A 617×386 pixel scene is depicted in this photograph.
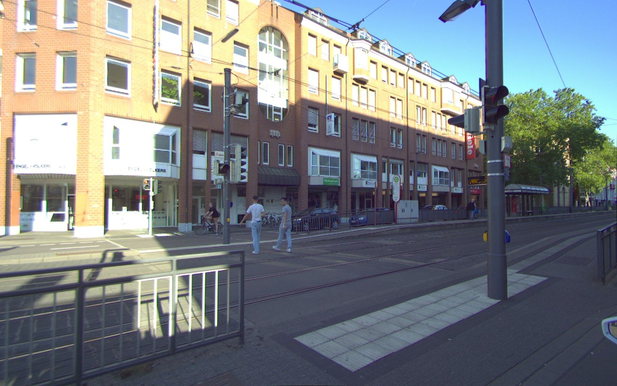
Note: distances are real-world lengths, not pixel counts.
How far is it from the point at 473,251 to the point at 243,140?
17.8 m

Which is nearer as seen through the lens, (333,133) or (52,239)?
(52,239)

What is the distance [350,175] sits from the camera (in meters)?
30.6

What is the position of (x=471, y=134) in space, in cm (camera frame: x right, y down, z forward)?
(271, -98, 534)

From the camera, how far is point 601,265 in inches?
249

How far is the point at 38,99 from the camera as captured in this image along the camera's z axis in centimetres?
1738

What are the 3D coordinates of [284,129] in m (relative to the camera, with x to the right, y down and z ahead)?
(-2.20, -5.35, 26.77)

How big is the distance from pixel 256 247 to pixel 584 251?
9190 millimetres

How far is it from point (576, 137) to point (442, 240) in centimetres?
5729

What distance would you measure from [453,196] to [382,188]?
1891cm

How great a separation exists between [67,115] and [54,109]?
0.90 metres

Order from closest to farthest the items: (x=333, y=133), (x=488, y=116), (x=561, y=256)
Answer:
(x=488, y=116)
(x=561, y=256)
(x=333, y=133)

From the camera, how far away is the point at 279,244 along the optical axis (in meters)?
10.3

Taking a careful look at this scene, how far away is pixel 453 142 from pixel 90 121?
136 feet

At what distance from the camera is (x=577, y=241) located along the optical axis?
9.96 metres

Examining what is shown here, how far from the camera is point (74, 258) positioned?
8542mm

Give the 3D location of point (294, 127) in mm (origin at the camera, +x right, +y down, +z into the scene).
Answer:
(-1392, -5509, 26959)

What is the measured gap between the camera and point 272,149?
85.2 ft

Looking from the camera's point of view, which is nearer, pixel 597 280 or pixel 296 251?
pixel 597 280

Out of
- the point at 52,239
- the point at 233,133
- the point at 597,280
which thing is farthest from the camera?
the point at 233,133

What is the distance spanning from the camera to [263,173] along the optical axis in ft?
80.1

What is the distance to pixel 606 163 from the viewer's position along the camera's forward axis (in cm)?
7092

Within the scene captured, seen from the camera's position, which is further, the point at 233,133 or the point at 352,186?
the point at 352,186
